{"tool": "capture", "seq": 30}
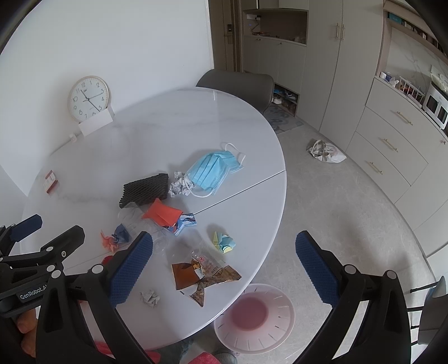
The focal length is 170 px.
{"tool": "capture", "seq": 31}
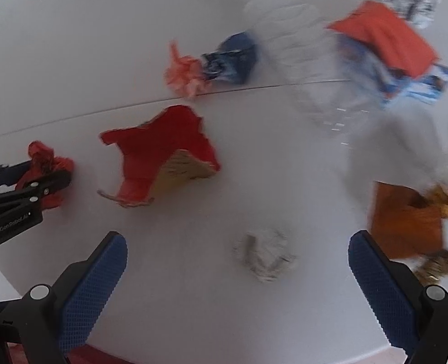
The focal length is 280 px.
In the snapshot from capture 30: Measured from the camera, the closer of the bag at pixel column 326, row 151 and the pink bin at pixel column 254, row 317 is the pink bin.
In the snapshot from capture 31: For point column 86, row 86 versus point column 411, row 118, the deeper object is point column 86, row 86.
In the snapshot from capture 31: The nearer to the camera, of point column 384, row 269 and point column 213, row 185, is point column 384, row 269.
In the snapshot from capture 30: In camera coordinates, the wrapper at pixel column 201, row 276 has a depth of 25.5 cm.
